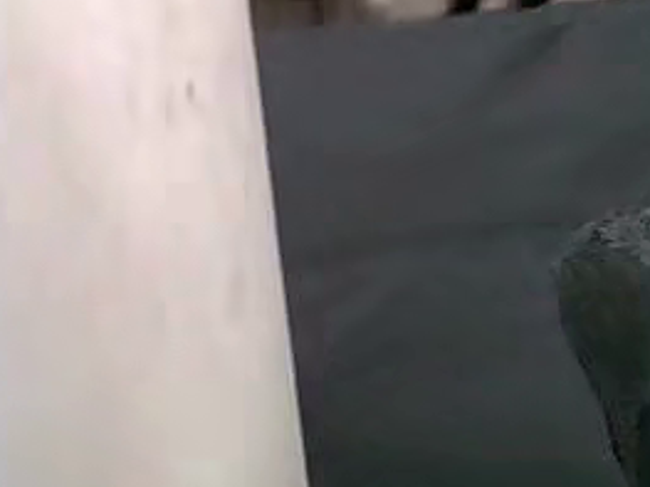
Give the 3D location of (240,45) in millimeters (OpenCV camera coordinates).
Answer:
(-6, -13, 65)

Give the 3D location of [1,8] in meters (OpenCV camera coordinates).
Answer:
(-0.017, -0.013, 0.052)

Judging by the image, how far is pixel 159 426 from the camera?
0.203 feet

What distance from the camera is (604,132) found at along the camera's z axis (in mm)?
361

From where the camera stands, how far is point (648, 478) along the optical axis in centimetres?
8.7

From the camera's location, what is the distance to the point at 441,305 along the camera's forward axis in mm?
276

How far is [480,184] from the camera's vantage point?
1.077ft

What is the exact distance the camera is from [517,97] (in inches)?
14.94

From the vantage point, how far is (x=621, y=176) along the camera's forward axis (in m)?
0.338

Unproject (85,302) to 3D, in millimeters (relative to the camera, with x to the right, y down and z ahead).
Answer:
(-14, 4, 58)

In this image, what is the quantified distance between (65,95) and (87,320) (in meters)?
0.014

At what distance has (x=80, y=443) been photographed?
6.1 cm

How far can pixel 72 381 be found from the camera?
0.194ft
